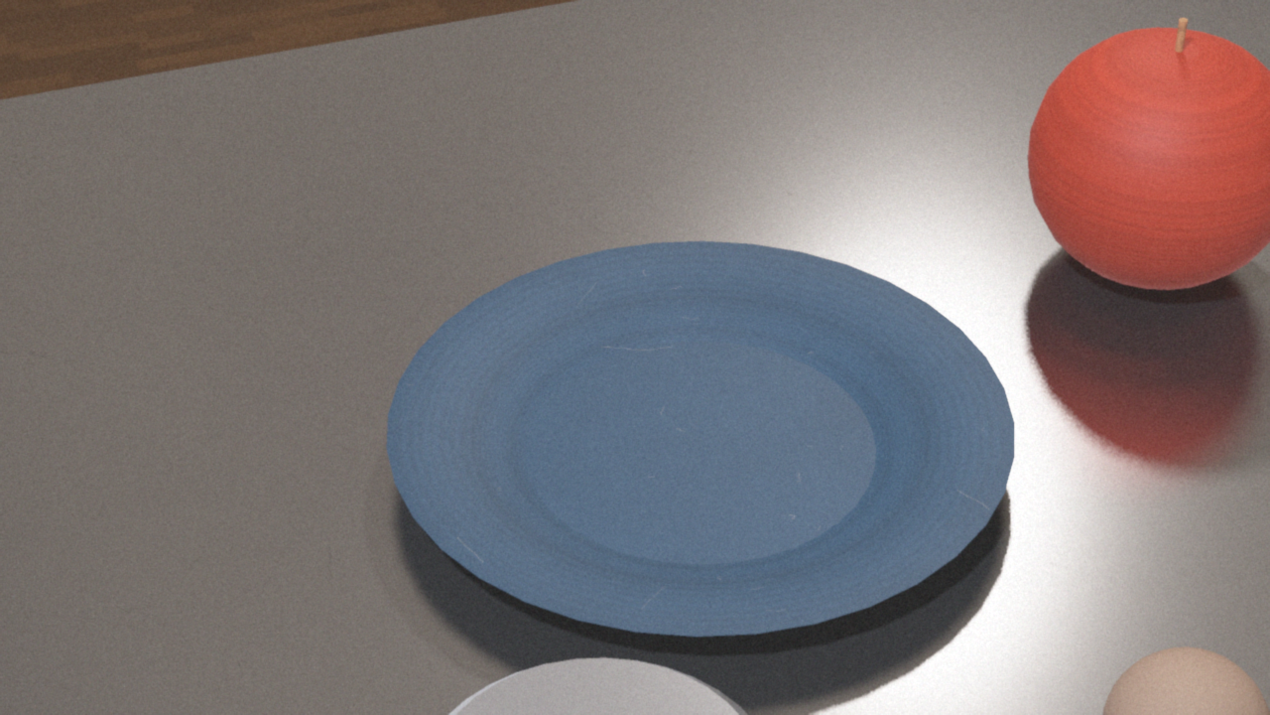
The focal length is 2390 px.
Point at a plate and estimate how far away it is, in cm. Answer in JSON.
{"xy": [700, 438], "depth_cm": 68.6}
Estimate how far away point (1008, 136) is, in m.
0.822
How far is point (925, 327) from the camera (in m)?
0.712
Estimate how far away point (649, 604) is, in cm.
61.9
